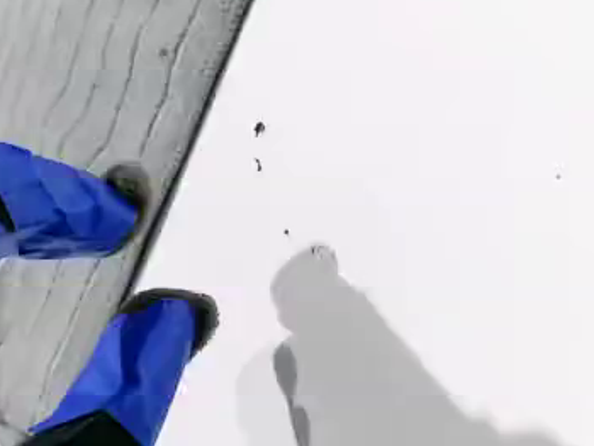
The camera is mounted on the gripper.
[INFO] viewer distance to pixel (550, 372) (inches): 4.3
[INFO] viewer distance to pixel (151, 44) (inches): 8.5
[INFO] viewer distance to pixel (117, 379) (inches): 4.3
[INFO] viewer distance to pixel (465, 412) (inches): 4.6
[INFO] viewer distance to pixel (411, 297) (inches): 5.1
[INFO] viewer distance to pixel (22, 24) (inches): 12.6
